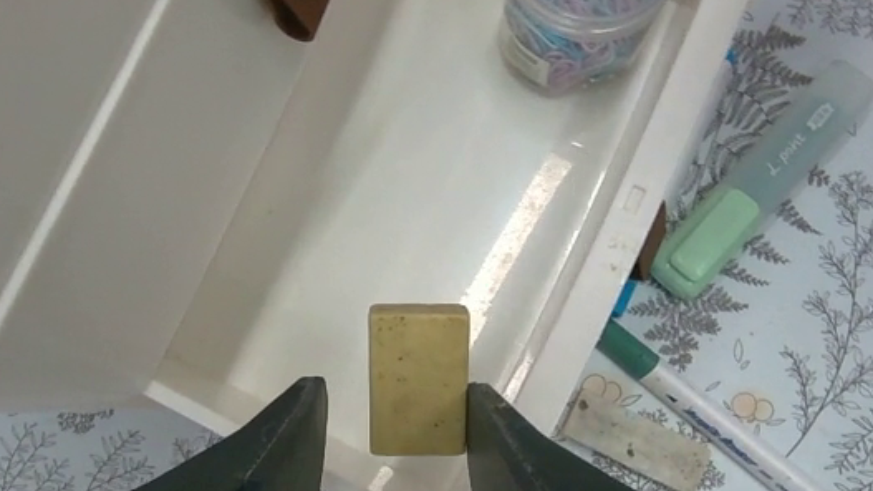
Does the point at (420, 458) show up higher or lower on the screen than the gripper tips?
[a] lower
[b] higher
[a] lower
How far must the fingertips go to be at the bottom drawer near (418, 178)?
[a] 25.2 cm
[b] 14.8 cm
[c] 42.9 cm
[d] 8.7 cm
[b] 14.8 cm
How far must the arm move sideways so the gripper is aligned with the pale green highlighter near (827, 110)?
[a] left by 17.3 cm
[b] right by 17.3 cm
[b] right by 17.3 cm
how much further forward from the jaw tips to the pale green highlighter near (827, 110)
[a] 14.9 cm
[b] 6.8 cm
[a] 14.9 cm
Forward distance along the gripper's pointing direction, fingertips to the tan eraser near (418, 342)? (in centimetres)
0.5 cm
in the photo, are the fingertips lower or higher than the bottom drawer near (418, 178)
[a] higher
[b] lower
[b] lower
